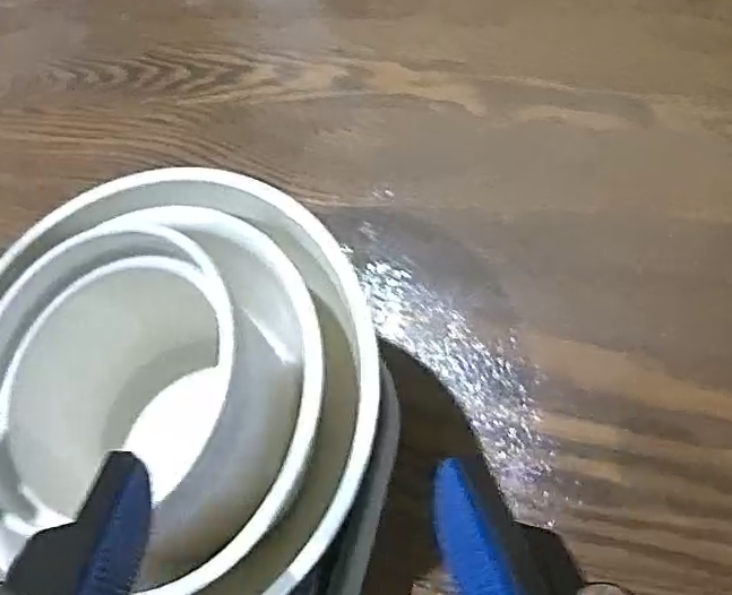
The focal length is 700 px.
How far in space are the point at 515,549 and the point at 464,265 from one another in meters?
0.16

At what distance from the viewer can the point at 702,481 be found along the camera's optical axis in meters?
0.19

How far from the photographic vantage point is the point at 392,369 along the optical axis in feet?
0.78

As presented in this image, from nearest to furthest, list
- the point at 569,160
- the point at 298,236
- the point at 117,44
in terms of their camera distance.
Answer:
the point at 298,236
the point at 569,160
the point at 117,44

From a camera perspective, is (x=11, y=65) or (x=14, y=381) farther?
(x=11, y=65)

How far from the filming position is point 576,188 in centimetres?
25.1

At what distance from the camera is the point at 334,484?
0.15 meters

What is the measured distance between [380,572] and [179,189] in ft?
0.44

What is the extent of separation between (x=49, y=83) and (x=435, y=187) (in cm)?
25.3

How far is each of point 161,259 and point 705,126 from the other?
0.21 meters

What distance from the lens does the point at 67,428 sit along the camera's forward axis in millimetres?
196

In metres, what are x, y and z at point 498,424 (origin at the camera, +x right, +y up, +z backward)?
(0.043, -0.041, -0.219)

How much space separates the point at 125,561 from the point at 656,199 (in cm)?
21.7

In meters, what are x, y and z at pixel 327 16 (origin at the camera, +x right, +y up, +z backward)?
(-0.017, 0.141, -0.331)

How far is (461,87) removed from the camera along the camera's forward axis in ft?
0.94

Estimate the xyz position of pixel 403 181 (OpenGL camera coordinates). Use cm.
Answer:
(1.5, 4.5, -27.2)

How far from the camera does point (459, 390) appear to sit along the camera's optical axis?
0.23m

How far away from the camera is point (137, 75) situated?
349mm

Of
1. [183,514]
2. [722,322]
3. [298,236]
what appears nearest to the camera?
[183,514]

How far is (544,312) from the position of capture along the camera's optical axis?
233 millimetres

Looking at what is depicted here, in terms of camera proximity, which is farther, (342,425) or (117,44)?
(117,44)

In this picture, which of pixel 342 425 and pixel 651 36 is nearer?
pixel 342 425

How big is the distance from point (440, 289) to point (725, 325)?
102mm
